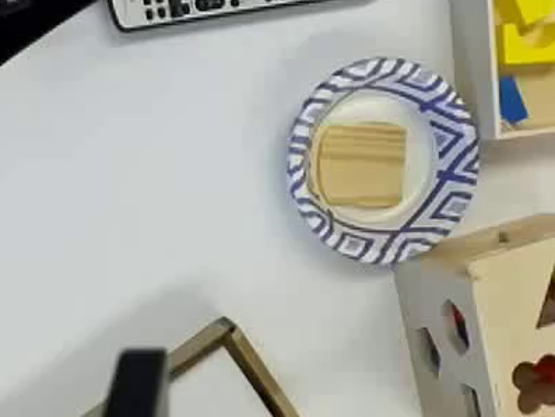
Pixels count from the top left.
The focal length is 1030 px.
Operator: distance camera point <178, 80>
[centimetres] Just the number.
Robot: 77.2
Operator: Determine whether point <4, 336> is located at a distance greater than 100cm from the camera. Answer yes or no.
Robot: No.
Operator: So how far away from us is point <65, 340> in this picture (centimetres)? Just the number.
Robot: 76.0
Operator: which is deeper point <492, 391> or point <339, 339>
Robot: point <339, 339>
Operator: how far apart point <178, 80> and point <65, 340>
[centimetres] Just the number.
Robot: 21.2
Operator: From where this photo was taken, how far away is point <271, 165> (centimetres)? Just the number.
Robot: 79.8
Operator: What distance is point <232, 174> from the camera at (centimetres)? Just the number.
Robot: 79.0
